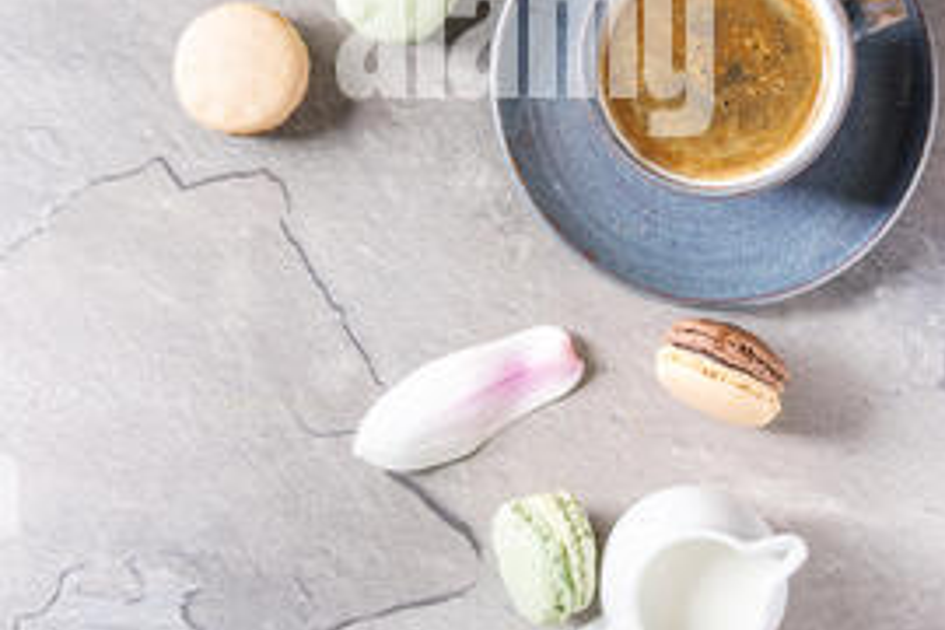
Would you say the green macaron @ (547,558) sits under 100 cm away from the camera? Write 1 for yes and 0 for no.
1

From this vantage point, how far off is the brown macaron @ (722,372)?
About 82.9 cm.

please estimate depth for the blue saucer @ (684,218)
About 83.7 cm.

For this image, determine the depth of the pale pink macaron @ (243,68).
About 83.8 cm.

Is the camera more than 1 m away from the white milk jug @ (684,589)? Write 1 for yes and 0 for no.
0

